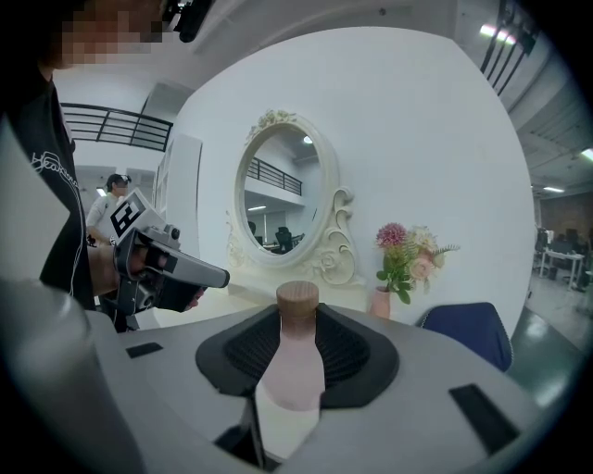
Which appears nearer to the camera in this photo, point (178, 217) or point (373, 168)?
point (373, 168)

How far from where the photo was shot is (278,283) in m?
0.528

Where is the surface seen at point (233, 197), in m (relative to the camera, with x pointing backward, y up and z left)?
(-0.672, 0.198, 0.329)

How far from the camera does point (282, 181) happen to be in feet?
1.922

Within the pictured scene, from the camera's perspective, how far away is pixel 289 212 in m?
0.574

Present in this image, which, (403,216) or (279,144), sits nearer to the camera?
(403,216)

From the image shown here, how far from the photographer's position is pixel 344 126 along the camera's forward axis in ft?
1.381

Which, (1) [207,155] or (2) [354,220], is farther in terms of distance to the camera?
(1) [207,155]

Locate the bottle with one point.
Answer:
(293,376)

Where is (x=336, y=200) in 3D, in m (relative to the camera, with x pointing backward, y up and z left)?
(-0.424, 0.112, -0.125)

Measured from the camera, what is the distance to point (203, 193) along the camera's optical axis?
949 millimetres

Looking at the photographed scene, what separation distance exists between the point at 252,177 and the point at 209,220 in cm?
48.0

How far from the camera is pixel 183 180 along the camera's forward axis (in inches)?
35.67

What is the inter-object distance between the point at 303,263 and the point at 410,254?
0.357m

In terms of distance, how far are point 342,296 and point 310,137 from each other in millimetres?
551

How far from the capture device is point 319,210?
44.9 cm

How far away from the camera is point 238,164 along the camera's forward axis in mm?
647

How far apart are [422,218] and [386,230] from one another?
195 millimetres
